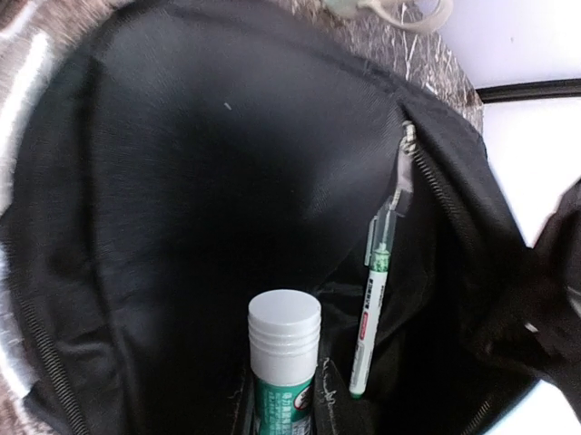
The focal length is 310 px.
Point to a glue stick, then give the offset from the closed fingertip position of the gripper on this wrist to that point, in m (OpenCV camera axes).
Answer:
[282,363], offset (0.000, -0.014, -0.019)

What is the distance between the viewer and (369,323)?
0.563ft

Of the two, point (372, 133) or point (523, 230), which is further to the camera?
point (523, 230)

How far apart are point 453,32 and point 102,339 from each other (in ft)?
2.225

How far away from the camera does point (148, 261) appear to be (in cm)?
11.4

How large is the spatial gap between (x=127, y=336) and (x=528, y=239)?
0.641 meters

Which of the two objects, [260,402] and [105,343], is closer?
[260,402]

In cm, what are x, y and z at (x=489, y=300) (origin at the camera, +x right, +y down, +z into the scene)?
(9.1, 3.6, 11.2)

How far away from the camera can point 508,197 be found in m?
0.513

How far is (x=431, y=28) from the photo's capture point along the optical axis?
0.203m

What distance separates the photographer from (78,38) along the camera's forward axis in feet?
0.481

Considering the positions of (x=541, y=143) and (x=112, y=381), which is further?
(x=541, y=143)

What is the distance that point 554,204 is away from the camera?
0.435m

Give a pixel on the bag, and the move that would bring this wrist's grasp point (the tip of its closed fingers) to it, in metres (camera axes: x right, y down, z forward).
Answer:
(163, 199), offset (-0.044, -0.059, 0.015)

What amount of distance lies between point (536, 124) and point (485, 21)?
248 millimetres

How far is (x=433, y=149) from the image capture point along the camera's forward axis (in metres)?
0.110

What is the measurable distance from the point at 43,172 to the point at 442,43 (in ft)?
1.896

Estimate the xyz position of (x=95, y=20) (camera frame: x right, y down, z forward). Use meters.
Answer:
(-0.123, -0.131, 0.151)

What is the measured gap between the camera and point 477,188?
108 millimetres

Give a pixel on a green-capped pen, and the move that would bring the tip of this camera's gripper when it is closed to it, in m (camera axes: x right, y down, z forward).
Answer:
[375,309], offset (0.054, 0.001, 0.077)
